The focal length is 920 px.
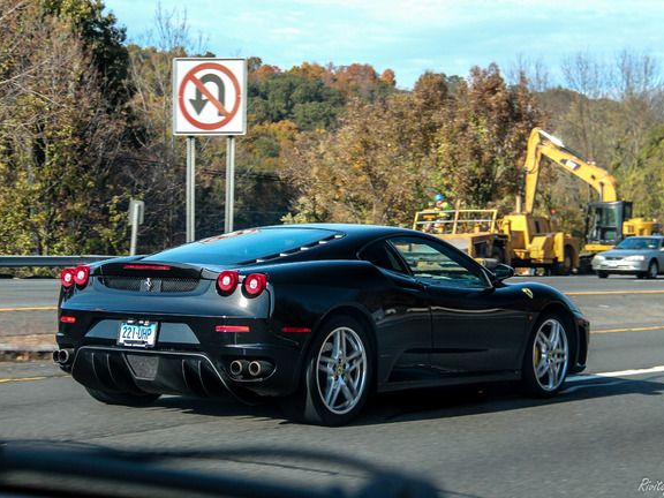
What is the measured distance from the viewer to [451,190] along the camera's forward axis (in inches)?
1770

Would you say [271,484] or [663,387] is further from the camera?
[663,387]

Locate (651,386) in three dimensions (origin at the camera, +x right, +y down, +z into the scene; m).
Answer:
(2.85, 1.23, 8.19)

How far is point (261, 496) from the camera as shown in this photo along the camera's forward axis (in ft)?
6.96

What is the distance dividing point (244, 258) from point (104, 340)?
1.03 m

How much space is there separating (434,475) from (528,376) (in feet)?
9.11

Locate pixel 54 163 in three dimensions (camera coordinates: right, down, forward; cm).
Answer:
(-1062, -329, 3513)

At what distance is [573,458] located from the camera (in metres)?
5.28

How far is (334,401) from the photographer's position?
5836 mm

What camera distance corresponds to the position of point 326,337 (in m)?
5.73

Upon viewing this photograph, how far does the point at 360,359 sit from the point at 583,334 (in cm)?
276

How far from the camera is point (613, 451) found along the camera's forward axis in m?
5.50

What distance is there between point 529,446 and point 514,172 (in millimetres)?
39823

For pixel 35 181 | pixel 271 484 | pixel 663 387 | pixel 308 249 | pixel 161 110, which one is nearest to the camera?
pixel 271 484

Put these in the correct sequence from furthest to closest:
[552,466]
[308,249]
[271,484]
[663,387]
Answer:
1. [663,387]
2. [308,249]
3. [552,466]
4. [271,484]

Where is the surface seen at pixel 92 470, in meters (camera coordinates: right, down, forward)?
(-0.53, 0.49, 2.05)

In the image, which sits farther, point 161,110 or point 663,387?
point 161,110

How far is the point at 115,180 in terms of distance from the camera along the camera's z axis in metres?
40.9

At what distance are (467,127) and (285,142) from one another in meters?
32.4

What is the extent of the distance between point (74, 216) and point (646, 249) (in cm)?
2171

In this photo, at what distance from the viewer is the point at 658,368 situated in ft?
31.2

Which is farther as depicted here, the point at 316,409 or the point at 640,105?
the point at 640,105

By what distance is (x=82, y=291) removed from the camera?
6.06m
